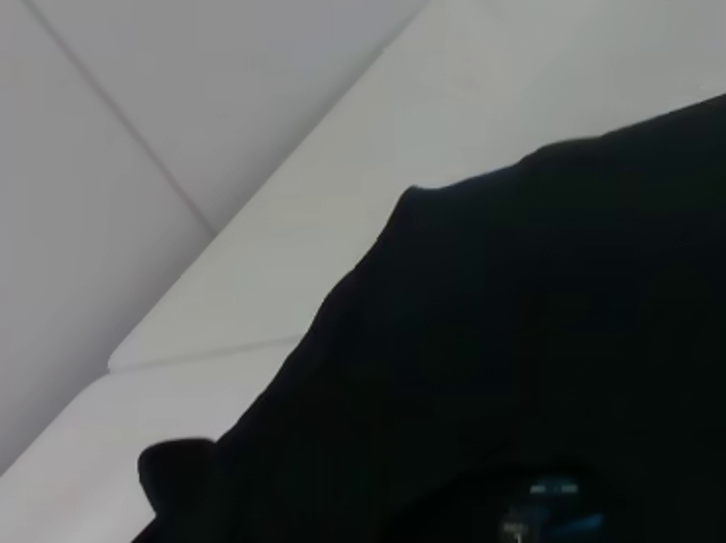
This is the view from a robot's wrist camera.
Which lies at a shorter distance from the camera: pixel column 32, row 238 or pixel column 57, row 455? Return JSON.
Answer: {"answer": "pixel column 57, row 455"}
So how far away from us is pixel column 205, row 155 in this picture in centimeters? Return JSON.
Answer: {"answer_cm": 106.4}
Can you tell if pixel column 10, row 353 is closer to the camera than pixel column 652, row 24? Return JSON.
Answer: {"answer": false}
